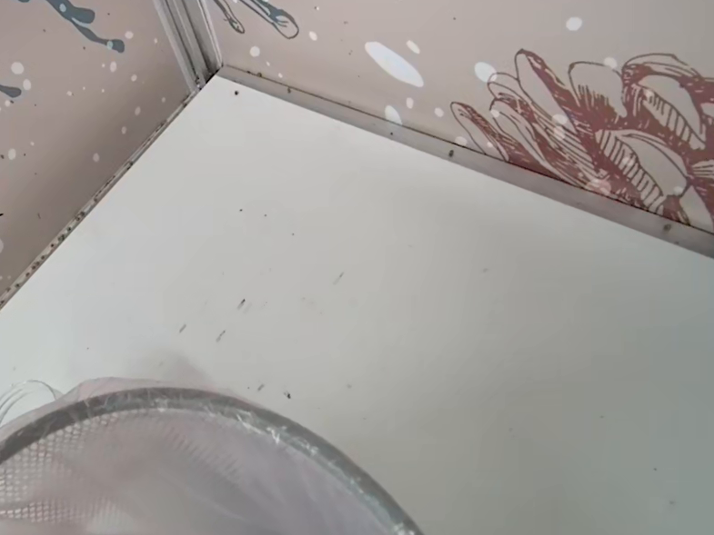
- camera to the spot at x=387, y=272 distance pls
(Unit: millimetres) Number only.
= 570
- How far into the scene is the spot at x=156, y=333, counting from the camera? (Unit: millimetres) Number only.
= 561
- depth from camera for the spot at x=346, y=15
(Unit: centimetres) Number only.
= 62.5
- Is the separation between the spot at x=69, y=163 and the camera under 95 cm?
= yes
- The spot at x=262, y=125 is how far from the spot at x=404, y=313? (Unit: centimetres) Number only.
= 27.2
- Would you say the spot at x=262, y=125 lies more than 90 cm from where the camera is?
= no
